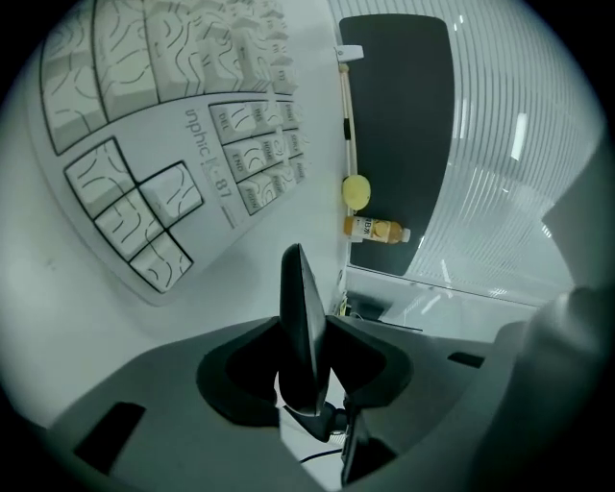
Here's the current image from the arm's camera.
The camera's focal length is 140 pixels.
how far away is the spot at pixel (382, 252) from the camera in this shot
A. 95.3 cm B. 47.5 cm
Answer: B.
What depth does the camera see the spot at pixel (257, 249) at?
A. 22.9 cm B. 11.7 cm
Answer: B.
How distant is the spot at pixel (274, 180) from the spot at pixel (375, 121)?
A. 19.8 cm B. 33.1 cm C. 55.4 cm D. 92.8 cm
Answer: B.
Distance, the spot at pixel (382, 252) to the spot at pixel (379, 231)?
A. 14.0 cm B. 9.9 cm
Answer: A.
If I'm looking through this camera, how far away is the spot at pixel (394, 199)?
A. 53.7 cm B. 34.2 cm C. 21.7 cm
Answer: B.
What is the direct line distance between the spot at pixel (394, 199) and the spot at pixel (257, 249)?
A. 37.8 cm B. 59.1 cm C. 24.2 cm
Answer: A.
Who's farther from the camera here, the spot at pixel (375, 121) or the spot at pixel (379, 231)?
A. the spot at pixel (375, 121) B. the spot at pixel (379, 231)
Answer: B.
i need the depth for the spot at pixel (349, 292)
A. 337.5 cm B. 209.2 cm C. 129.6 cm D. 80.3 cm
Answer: D.
